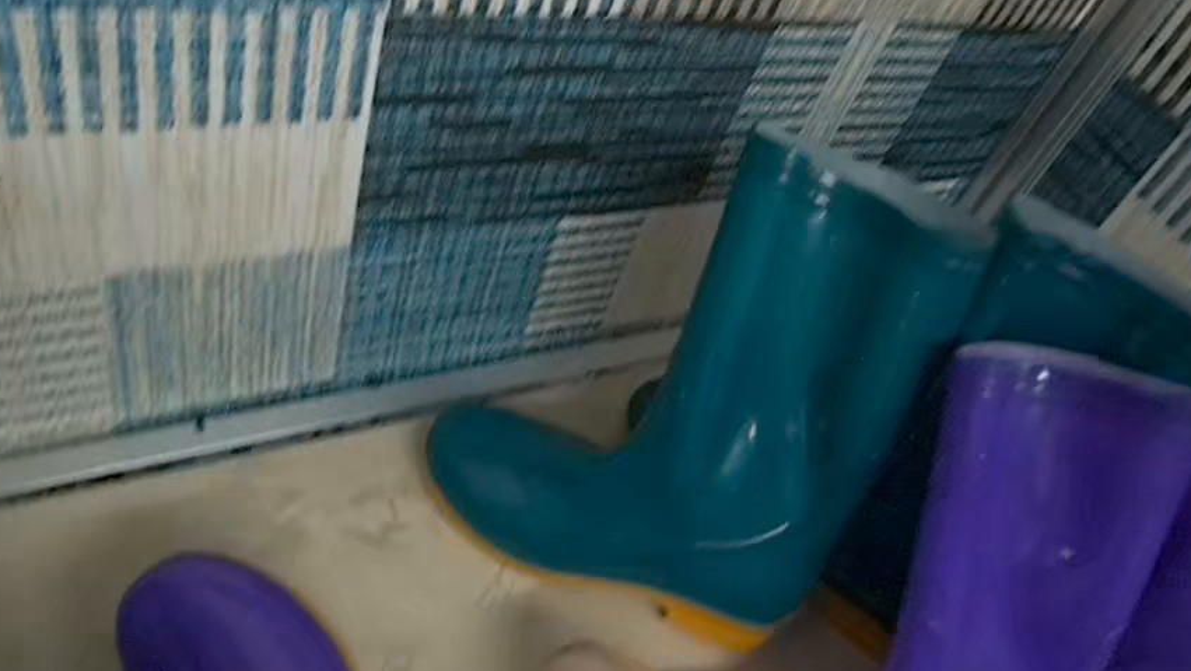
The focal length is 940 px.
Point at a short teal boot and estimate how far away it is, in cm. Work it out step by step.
Position in the image: (841, 273)
Edge pixels: (581, 577), (827, 150)
Size in pixels = sqrt((827 - 581)**2 + (577 - 150)**2) = 493 px
Real size ~ 26.7 cm
Distance = focal length * real size / size in pixels = 940 * 26.7 / 493 = 50.9 cm
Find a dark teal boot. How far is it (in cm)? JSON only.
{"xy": [1065, 292], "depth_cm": 48.1}
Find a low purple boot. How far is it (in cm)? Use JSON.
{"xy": [1065, 461], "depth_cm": 46.5}
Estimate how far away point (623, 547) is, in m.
0.544
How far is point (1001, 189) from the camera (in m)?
0.808
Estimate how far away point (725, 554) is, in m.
0.534
